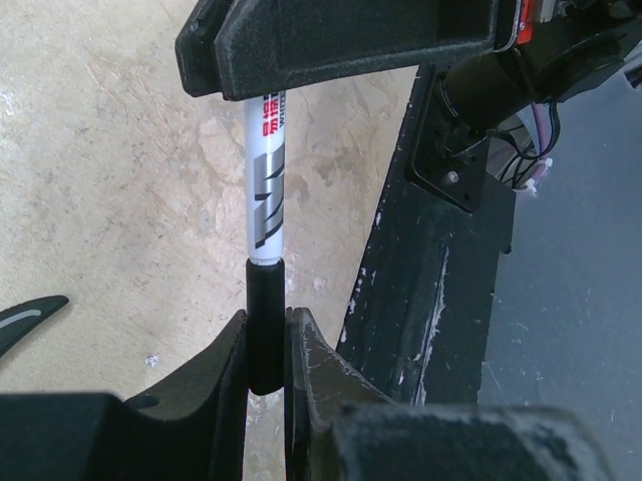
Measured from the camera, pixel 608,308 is 40.7 centimeters away.
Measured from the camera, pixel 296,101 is 30.6 centimeters away.
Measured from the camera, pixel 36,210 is 20.4 centimeters away.
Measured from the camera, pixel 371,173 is 32.2 centimeters away.
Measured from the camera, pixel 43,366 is 18.7 centimeters away.
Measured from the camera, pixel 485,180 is 37.2 centimeters away.
